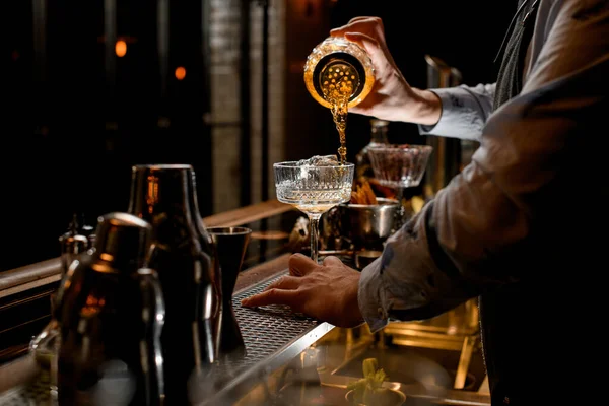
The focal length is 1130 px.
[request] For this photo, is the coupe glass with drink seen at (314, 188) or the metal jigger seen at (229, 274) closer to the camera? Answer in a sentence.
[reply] Measured from the camera, the closer of the coupe glass with drink seen at (314, 188) and the metal jigger seen at (229, 274) is the metal jigger.
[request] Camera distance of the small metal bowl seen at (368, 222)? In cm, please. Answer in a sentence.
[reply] The range from the camera to the small metal bowl seen at (368, 222) is 158.0 centimetres.
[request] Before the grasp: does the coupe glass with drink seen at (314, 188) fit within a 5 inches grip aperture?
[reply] Yes.
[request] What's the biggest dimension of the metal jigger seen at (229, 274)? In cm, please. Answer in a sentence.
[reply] The estimated length of the metal jigger seen at (229, 274) is 13.2 centimetres.
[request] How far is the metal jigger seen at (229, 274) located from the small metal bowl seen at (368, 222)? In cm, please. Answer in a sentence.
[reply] Measured point to point, the metal jigger seen at (229, 274) and the small metal bowl seen at (368, 222) are 45.5 centimetres apart.
